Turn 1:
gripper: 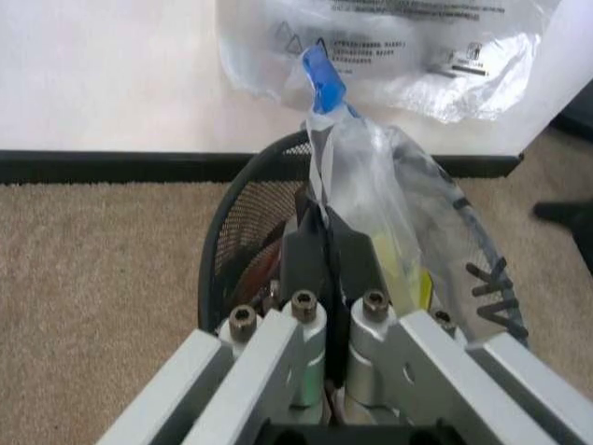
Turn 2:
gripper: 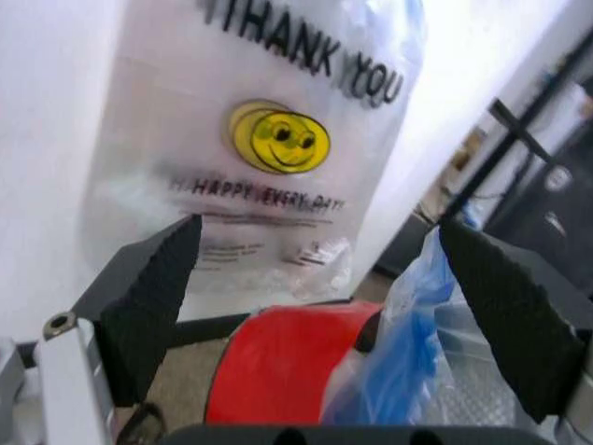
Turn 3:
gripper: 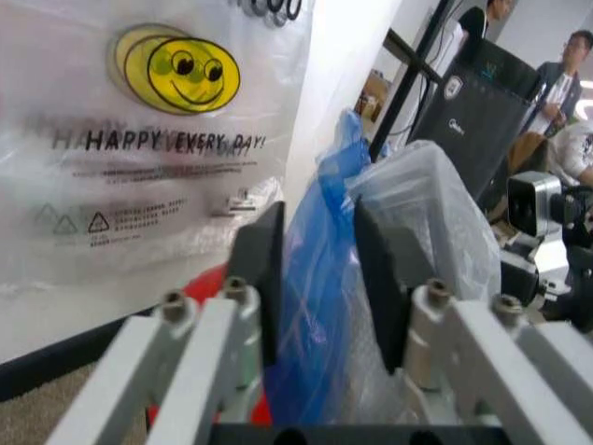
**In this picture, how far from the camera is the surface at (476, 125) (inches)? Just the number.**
28.4

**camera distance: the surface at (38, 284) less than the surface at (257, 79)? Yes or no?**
Yes

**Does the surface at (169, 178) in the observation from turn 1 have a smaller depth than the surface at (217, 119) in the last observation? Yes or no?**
No

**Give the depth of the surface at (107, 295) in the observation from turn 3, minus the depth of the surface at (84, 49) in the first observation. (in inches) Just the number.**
3.6

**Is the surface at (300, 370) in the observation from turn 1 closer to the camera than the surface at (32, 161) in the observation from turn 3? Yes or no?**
Yes

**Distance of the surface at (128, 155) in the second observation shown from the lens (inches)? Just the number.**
10.7

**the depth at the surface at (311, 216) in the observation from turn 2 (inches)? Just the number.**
17.0

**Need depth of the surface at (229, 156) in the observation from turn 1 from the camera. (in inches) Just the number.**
19.2

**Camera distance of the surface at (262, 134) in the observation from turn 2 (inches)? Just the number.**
13.2

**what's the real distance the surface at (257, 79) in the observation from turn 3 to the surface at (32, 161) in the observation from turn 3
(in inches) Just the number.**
9.3

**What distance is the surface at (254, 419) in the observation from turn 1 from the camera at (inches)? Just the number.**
2.4

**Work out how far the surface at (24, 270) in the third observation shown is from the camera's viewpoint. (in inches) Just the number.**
10.5

